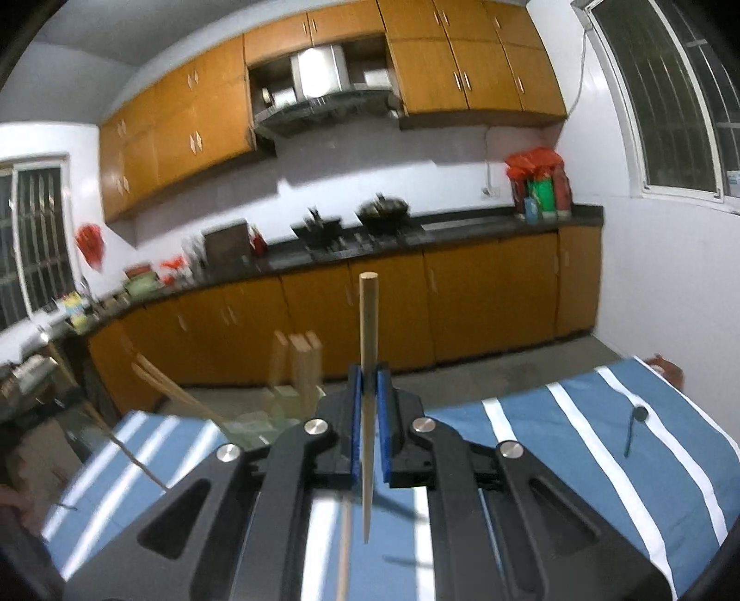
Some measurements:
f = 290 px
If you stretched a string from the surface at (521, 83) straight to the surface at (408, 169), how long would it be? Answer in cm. I get 103.0cm.
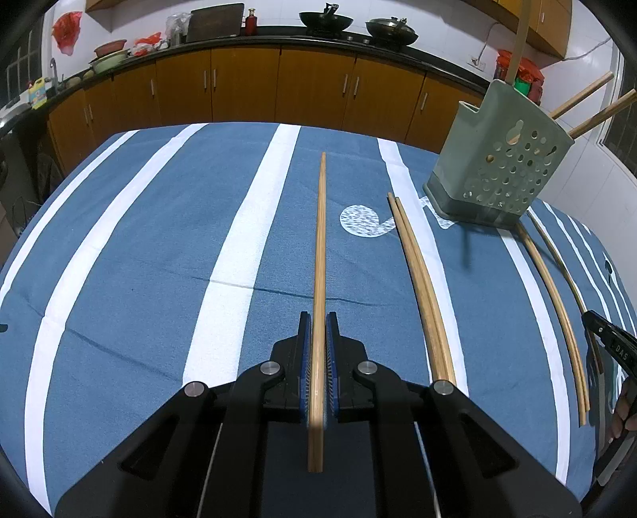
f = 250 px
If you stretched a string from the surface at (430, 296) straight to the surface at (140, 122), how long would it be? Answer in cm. I get 183.9cm.
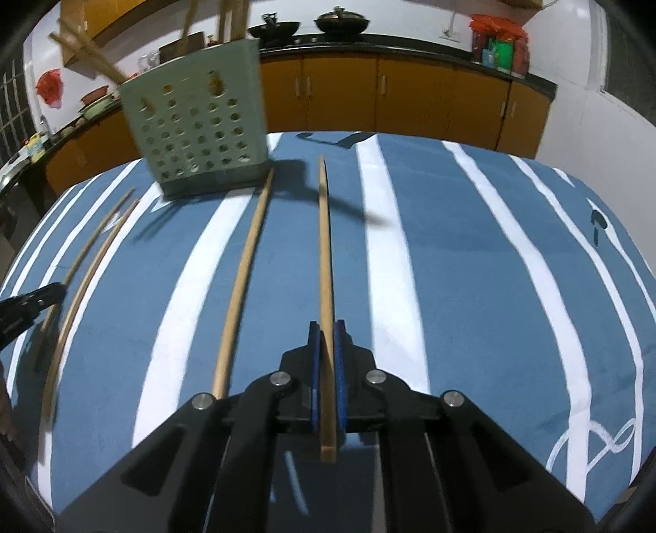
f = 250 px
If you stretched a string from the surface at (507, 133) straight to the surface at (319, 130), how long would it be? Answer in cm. I get 118.6cm.
